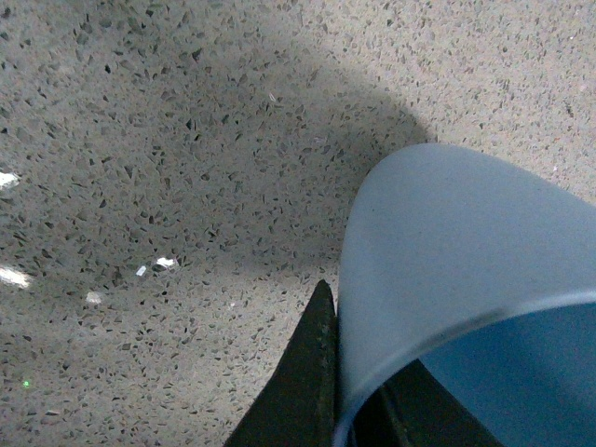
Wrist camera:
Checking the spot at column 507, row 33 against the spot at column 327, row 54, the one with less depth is the spot at column 327, row 54.
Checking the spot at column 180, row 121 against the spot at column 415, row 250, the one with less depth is the spot at column 415, row 250.
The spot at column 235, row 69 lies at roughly 11.5 cm from the camera.
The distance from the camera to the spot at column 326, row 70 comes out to 13.0 cm.
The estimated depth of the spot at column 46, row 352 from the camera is 11.3 cm.
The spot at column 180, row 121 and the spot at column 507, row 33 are 15.3 cm apart.
